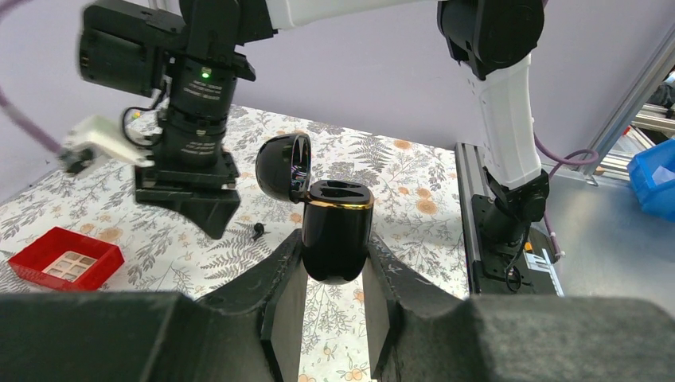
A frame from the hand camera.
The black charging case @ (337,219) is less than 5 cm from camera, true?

No.

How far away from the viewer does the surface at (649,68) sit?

64.6 cm.

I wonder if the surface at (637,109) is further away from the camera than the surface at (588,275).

Yes.

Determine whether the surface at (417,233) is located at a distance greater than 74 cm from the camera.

No.

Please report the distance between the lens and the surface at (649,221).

67.3 cm.

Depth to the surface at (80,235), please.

44.4 cm.

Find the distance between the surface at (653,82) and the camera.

65.3 cm.

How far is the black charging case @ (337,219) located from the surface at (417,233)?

49.2 cm.

